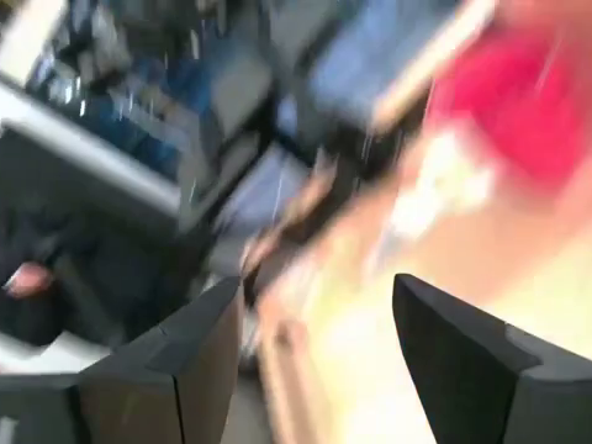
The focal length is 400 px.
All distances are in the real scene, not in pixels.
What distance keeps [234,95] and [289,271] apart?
0.77 metres

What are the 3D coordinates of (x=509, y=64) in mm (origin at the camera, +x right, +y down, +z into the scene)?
(151, -111, 284)

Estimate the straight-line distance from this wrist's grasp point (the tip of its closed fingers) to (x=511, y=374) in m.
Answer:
0.06

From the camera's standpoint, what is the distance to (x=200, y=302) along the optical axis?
86 millimetres

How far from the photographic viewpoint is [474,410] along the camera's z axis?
0.228 feet

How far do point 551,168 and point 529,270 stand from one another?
3.29 inches

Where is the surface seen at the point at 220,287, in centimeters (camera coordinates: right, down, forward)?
(-1.8, 1.6, 9.5)

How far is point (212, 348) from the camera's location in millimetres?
73

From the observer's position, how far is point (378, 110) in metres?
0.84

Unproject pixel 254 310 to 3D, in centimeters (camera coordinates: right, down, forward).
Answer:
(-8.2, 17.5, 79.3)

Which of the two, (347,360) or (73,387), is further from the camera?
(347,360)

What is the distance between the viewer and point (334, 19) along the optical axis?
105.0 cm

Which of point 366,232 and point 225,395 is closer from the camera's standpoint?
point 225,395

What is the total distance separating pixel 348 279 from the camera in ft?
2.12

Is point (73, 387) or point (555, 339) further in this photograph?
point (555, 339)

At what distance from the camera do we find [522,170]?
0.32 m

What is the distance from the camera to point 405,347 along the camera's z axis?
0.10 metres

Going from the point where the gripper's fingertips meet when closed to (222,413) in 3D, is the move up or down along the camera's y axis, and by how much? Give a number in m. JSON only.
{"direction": "down", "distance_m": 0.022}

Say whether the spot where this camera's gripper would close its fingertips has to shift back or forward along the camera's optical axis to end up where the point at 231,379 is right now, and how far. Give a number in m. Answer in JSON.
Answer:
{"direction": "back", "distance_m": 0.020}

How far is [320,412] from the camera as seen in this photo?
0.36 meters

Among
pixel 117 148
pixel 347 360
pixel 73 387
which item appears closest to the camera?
pixel 73 387

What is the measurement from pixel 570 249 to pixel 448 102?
134 millimetres

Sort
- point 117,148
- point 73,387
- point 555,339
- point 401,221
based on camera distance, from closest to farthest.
point 73,387, point 555,339, point 401,221, point 117,148

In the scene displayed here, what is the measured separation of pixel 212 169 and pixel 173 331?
122.9cm

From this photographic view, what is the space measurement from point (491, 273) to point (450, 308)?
258 millimetres

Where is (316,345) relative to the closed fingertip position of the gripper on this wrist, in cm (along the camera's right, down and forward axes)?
(1.3, 10.7, 29.6)

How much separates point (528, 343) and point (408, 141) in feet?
2.27
